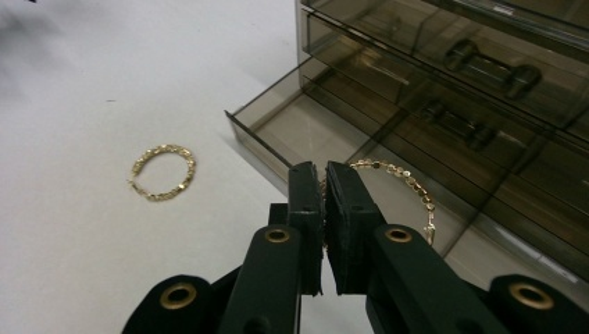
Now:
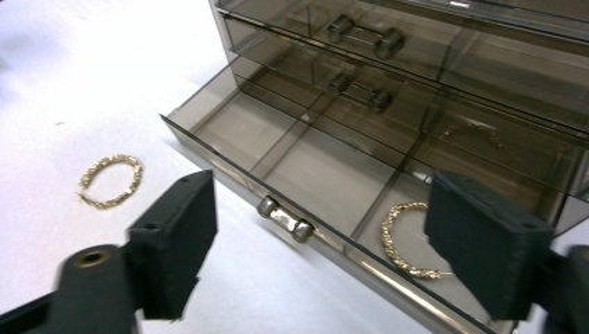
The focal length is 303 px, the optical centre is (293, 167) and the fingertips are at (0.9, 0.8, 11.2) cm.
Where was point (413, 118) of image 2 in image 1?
[513, 161]
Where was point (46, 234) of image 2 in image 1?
[95, 220]
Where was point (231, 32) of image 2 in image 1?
[310, 32]
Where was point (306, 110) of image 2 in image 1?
[380, 127]
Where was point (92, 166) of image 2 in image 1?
[144, 153]
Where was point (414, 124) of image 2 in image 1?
[513, 166]
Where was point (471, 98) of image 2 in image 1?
out of view
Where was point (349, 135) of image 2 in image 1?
[424, 161]
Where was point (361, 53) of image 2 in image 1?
[478, 86]
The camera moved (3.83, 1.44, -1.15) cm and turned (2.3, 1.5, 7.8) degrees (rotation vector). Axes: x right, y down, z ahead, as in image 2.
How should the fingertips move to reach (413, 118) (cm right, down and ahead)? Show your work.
Same point in image 1: (513, 161)
Lens distortion: small
Without the rotation = (513, 161) rotated by (-2.3, -1.5, -7.8) degrees = (499, 144)
Disparity in x = 499 - 413 = 86 px
Pixels from centre = 499 - 293 = 206 px
Depth = (focal length · move right - pixels from centre · move ahead) / disparity = (303 · 3.83 - 206 · (-1.15)) / 86 = (1160.49 - (-236.9)) / 86 = 1397.39 / 86 = 16.2 cm
Right of the camera = (x - centre x) · depth / focal length = (413 - 293) · 16.2 / 303 = 6.4 cm
Down from the camera = (y - centre y) · depth / focal length = (118 - 167) · 16.2 / 303 = -2.6 cm
From the fingertips = (right, down, depth) - fingertips = (6.4, -2.6, 16.2) - (0.9, 0.8, 11.2) = (5.5, -3.4, 5.0) cm
Between the fingers? no
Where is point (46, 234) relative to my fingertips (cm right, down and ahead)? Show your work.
Same point in image 1: (95, 220)
Lens distortion: small
Without the rotation = (95, 220) rotated by (-2.3, -1.5, -7.8) degrees = (92, 261)
Disparity in x = 92 - 46 = 46 px
Pixels from centre = 92 - 293 = -201 px
Depth = (focal length · move right - pixels from centre · move ahead) / disparity = (303 · 3.83 - (-201) · (-1.15)) / 46 = (1160.49 - 231.15) / 46 = 929.34 / 46 = 20.2 cm
Right of the camera ≈ -16.7 cm
Down from the camera ≈ 4.5 cm
From the fingertips = (right, down, depth) - fingertips = (-16.7, 4.5, 20.2) - (0.9, 0.8, 11.2) = (-17.6, 3.7, 9.0) cm
Between the fingers? no
